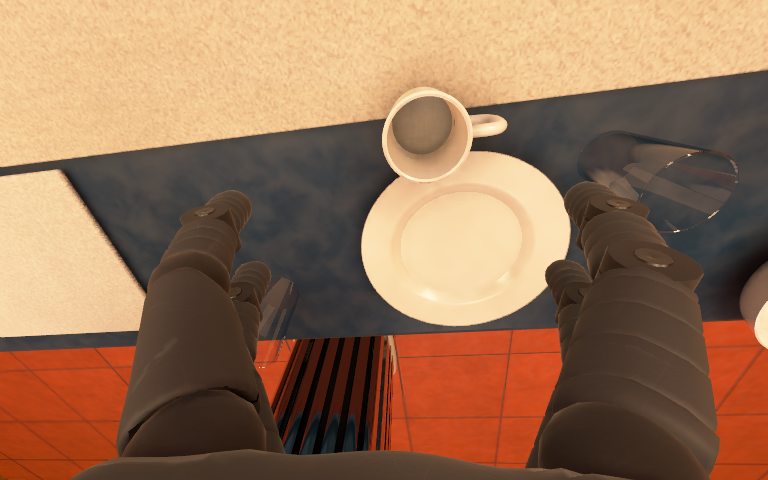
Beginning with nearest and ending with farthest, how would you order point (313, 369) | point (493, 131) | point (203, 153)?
point (493, 131) → point (203, 153) → point (313, 369)

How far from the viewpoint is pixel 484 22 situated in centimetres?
27.2

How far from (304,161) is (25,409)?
342.1 cm

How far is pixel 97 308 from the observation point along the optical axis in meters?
0.49

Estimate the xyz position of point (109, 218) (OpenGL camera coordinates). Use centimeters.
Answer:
(-38.0, 3.0, -41.1)

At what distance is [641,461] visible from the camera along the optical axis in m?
0.04

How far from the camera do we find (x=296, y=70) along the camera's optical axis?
0.30 meters

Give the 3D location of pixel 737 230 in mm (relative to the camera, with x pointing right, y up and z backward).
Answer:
(435, 12, -366)

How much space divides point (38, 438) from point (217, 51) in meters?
3.85

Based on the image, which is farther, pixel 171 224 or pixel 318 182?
pixel 171 224

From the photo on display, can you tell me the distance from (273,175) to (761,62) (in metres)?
0.50

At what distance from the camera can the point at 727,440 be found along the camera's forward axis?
1871 millimetres

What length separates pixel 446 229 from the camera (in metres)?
0.38

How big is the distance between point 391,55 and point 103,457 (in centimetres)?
385.8

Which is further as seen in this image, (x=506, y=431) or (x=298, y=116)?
(x=506, y=431)

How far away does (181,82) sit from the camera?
1.026ft

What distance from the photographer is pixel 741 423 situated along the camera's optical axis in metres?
1.77

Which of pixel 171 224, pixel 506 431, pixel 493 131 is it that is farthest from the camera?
pixel 506 431

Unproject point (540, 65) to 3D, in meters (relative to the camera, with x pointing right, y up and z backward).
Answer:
(0.151, 0.168, -0.286)

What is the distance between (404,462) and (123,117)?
0.45m

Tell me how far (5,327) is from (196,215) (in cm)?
75.9

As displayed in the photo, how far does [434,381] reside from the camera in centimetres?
174.4

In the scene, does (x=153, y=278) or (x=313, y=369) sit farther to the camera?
(x=313, y=369)
